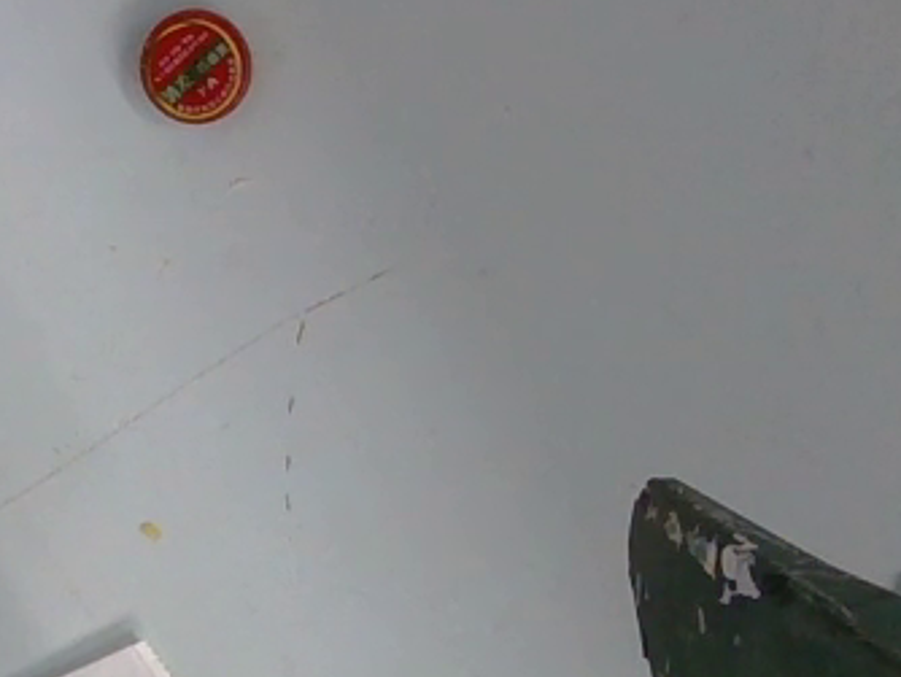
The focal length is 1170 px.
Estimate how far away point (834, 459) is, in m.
0.283
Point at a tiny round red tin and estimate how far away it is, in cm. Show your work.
Position in the image: (192, 52)
Endpoints: (195, 12), (195, 122)
Apparent size = 122 - 12 = 110 px
Actual size: about 2.5 cm
Distance from the camera = focal length * actual size / apparent size = 1170 * 2.5 / 110 = 26.6 cm
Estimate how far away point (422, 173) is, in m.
0.276
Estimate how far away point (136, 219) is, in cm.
28.7
